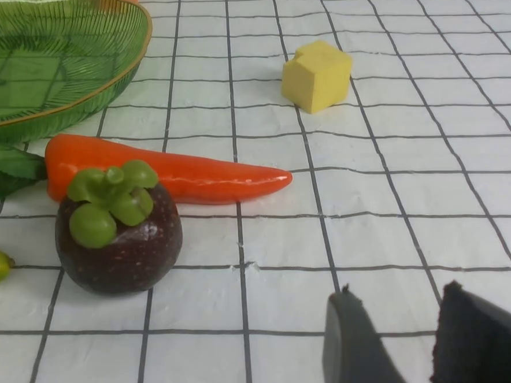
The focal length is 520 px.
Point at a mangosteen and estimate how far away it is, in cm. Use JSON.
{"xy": [118, 223], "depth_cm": 24.7}
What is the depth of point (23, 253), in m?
0.30
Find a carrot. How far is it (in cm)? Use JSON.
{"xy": [200, 179], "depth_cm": 31.8}
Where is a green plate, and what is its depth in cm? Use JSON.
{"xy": [13, 58], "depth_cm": 47.3}
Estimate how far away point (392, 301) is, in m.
0.28
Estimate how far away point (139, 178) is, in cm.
25.5
